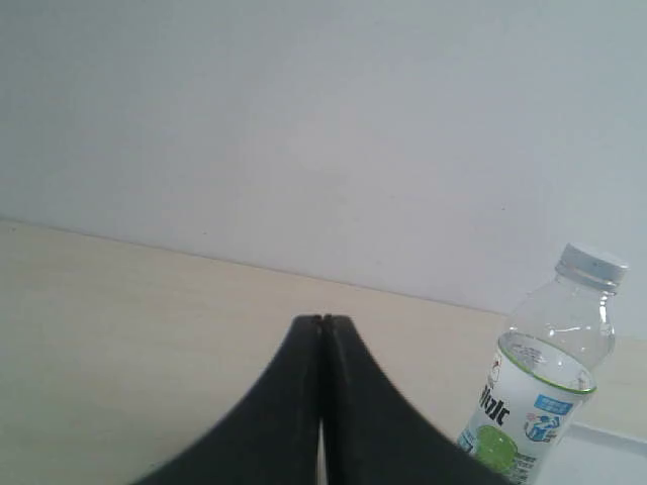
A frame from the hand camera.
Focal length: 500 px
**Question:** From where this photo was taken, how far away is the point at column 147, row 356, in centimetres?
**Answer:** 48.0cm.

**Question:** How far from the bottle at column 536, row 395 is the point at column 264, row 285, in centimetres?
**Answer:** 39.9cm.

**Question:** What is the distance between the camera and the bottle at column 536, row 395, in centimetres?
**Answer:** 34.1cm.

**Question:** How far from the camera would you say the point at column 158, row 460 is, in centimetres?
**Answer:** 37.2cm.

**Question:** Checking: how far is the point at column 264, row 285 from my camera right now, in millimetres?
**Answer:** 671mm.

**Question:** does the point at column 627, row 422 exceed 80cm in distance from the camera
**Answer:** No.

